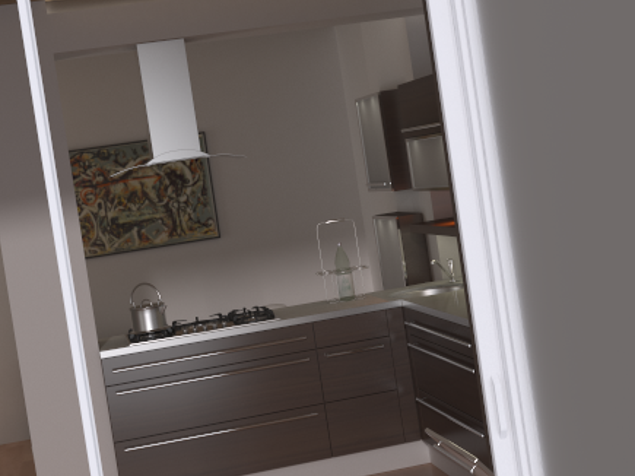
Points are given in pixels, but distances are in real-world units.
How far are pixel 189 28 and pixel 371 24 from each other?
1811 mm

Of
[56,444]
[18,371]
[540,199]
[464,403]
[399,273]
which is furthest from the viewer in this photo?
[18,371]

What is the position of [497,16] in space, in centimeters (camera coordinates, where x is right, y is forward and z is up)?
(47, 340, 58)

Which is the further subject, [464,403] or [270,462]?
[270,462]

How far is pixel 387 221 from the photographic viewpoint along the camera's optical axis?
790 centimetres

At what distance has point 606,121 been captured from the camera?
3466 mm

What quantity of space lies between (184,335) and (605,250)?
3547mm

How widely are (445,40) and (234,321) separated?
363cm

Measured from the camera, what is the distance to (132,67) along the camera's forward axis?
31.2ft

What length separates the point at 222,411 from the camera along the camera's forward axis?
6690 mm

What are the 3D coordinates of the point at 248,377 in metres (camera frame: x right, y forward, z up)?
(-0.35, 6.71, -0.72)

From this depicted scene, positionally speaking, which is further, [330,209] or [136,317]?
[330,209]

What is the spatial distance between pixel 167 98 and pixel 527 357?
3.71 metres

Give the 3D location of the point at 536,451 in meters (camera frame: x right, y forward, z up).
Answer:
(0.58, 3.46, -0.57)

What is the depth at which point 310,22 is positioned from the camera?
687 centimetres

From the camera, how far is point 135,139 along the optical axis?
376 inches

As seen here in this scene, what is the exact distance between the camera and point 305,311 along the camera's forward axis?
22.8ft

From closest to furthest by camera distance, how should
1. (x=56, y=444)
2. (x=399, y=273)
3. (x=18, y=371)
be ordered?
1. (x=56, y=444)
2. (x=399, y=273)
3. (x=18, y=371)

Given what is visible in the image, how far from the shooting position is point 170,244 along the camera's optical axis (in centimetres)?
960

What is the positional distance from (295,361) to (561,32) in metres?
3.58

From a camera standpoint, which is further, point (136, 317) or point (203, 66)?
point (203, 66)

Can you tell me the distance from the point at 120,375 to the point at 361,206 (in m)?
3.69

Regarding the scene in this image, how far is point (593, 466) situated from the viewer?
349 cm
